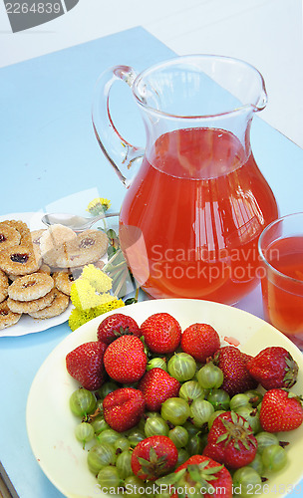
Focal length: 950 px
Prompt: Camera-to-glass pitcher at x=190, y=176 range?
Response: Looks like 29.3 inches.

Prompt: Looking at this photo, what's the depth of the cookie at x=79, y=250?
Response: The camera is 33.3 inches from the cookie at x=79, y=250.

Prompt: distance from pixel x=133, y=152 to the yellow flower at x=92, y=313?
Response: 5.5 inches or so.

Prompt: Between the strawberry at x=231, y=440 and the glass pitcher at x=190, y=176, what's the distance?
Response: The distance is about 8.5 inches.

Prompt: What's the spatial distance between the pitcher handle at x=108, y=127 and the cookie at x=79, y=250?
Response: About 4.6 inches, straight-line.

